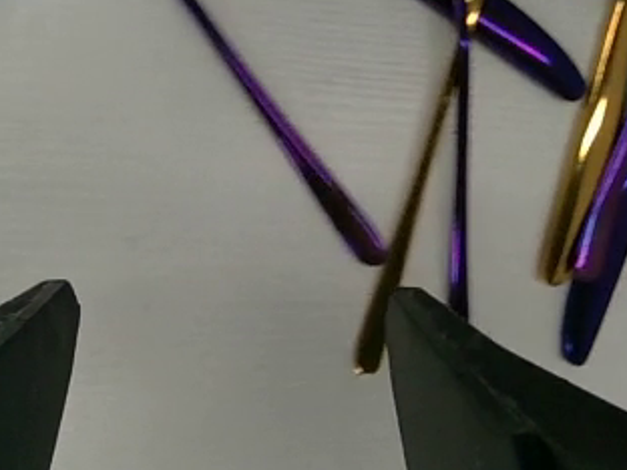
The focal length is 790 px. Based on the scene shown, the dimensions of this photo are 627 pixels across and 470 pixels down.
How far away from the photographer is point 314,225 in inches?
10.67

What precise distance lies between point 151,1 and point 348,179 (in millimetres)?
88

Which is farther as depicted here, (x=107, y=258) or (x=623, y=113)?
(x=623, y=113)

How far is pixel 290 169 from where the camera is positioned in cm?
26.5

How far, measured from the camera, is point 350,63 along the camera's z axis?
10.30 inches

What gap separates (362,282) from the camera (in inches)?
11.02

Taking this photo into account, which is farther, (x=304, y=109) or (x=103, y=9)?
(x=304, y=109)

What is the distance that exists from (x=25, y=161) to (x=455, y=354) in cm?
17.9

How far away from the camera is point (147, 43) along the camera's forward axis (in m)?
0.244

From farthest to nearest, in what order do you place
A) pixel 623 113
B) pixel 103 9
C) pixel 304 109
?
pixel 623 113 → pixel 304 109 → pixel 103 9

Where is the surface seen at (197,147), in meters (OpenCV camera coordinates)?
(-0.038, -0.029, 0.255)

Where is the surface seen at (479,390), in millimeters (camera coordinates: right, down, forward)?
(19, 18, 94)

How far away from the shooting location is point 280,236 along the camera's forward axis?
0.882ft

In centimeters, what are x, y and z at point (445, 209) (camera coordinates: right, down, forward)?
(4.6, -0.9, 28.1)

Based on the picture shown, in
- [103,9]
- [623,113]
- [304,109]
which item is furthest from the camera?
[623,113]

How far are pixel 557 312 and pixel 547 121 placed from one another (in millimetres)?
72

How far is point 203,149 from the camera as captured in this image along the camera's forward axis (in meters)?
0.256

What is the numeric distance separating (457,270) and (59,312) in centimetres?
17.6

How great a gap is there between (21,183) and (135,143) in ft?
0.126

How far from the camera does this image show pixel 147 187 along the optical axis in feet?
0.834

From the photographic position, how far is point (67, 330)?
0.148 m

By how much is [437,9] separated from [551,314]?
12.1cm

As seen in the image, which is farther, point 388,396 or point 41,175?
point 388,396
